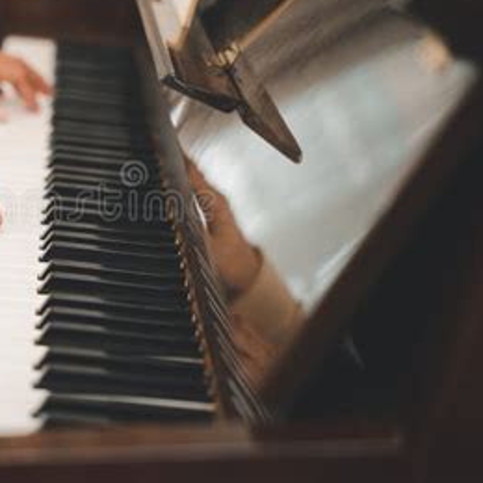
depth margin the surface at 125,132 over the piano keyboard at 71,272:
0.61 meters
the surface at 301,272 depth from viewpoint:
2.05 meters
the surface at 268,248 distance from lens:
2.16 meters
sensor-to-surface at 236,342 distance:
2.11 meters
